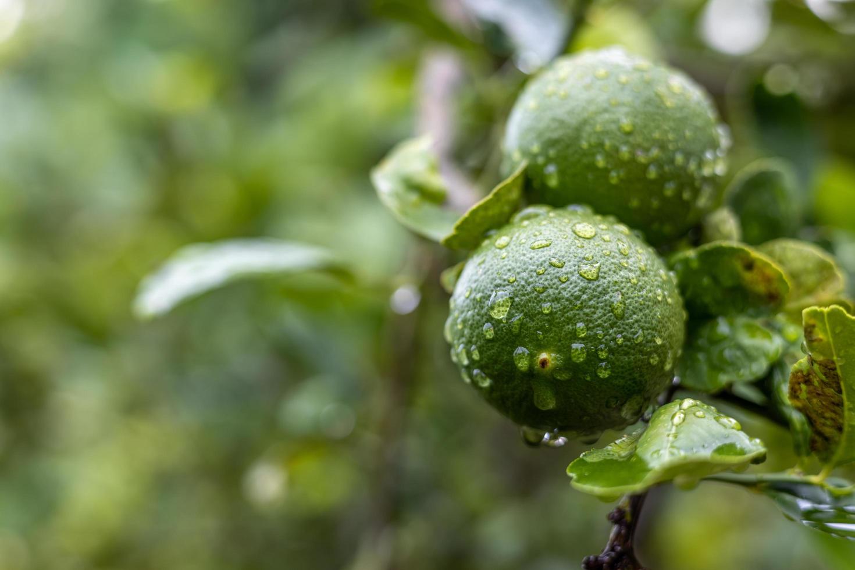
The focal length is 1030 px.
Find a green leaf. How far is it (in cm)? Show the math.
Location: (225, 270)
Opposite edges: (138, 289), (328, 251)
Span in pixels = sqrt((328 - 138)^2 + (289 - 251)^2) = 194 px
Physical span ≈ 5.9 cm
Distance from the camera = focal length * physical span / span in pixels = 1030 * 5.9 / 194 = 31.3 cm
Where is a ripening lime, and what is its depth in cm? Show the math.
Location: (565, 320)
Opposite edges: (459, 278), (673, 365)
Span in pixels = sqrt((673 - 459)^2 + (365 - 278)^2) = 231 px
Physical span ≈ 4.8 cm
Distance from the camera = focal length * physical span / span in pixels = 1030 * 4.8 / 231 = 21.4 cm
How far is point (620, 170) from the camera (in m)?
0.235
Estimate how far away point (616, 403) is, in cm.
21.5
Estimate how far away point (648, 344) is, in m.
0.213
